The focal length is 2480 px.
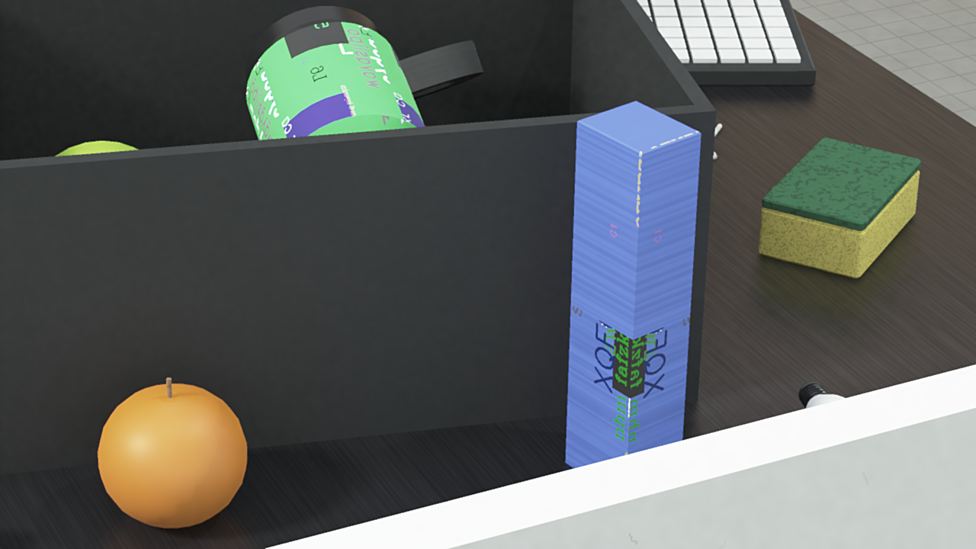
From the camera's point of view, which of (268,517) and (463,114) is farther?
(463,114)

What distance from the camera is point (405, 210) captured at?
1.227 m

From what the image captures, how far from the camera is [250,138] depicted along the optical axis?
1.468 meters

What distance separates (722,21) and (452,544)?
112.7cm

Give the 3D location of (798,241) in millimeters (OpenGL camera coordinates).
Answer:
(182, 19, -1449)

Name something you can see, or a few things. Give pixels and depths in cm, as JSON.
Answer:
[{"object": "box", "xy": [630, 282], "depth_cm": 117.7}]

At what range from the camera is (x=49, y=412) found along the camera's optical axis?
1237mm

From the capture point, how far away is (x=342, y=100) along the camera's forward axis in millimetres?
1222

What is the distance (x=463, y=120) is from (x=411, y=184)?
277 millimetres

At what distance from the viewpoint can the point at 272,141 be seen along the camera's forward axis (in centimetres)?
120.0

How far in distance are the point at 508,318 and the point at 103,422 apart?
0.212 m

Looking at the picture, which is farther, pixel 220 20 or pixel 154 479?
pixel 220 20

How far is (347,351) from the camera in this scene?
4.128 feet

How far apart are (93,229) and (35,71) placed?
0.253m

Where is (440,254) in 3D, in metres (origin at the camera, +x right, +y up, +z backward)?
(-0.024, 0.010, -1.243)

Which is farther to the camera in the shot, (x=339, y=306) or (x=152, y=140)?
(x=152, y=140)

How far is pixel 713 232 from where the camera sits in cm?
149.2

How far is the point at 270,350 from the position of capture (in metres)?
1.248
